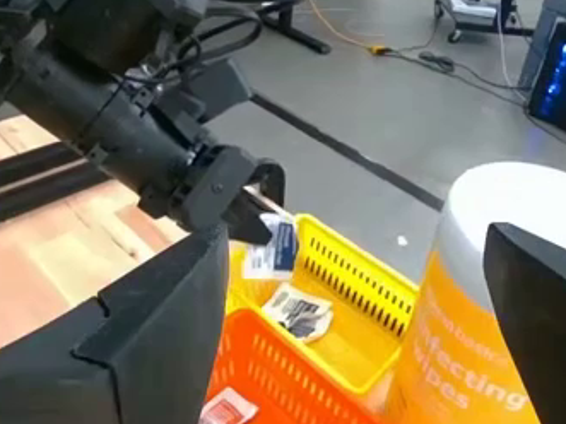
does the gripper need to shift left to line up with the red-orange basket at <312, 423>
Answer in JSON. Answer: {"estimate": true}
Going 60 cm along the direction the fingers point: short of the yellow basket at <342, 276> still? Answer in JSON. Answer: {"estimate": false}
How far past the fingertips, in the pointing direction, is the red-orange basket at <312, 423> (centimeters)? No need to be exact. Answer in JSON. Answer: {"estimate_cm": 19}
